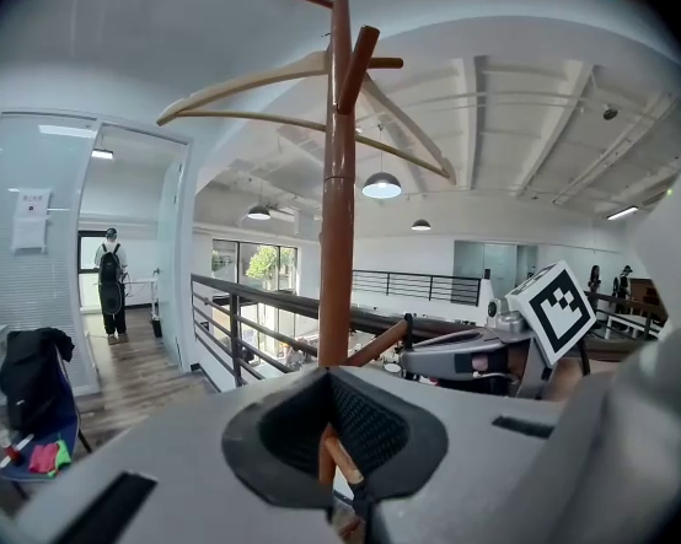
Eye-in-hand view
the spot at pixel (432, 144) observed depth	10 in
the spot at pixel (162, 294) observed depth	67 in
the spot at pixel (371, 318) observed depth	26 in
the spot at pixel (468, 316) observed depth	184 in
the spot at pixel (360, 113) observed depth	84 in
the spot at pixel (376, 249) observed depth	250 in
